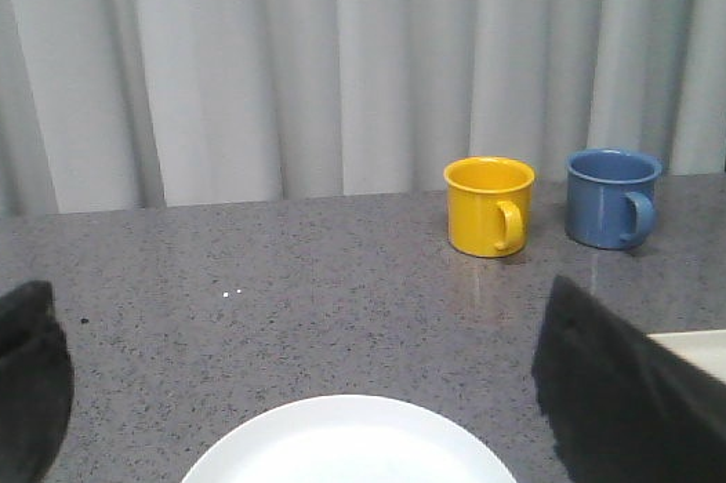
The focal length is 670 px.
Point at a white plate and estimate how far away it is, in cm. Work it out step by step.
Location: (336, 467)
Opposite edges: (192, 468), (505, 468)
Size in the image = 505 - 192 = 313 px
Physical size ~ 17.0 cm
Depth = focal length * physical size / size in the image = 670 * 17.0 / 313 = 36.4 cm
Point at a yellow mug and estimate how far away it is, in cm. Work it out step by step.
Location: (490, 186)
Opposite edges: (489, 156), (489, 255)
Size in the image = 255 - 156 = 99 px
Physical size ~ 9.4 cm
Depth = focal length * physical size / size in the image = 670 * 9.4 / 99 = 63.6 cm
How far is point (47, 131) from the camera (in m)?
0.709
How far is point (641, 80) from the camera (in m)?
0.692
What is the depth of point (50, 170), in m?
0.737
